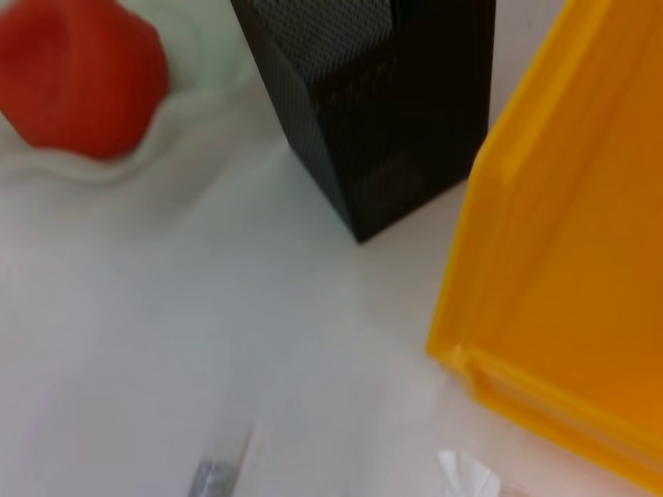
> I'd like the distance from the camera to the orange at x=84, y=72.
29.8 cm
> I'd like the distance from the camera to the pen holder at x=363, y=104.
21.3 cm
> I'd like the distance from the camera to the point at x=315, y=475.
25.6 cm
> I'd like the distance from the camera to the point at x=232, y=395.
27.7 cm
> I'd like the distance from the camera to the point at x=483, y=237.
17.9 cm
